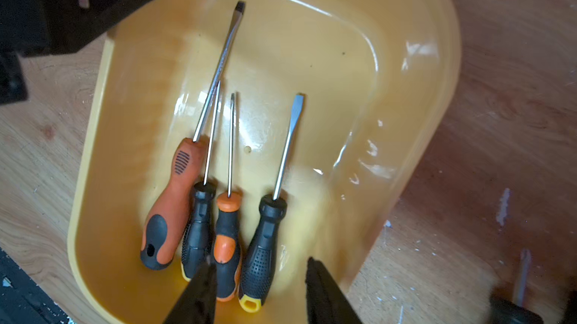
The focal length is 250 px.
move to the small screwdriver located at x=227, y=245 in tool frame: Left by 0.027 metres, down by 0.067 metres, forward by 0.073 metres
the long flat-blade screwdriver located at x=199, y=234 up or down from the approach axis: Down
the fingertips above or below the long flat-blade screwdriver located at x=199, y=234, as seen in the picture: Below
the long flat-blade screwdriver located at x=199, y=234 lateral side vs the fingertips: Left
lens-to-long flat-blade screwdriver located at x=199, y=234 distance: 0.193 metres
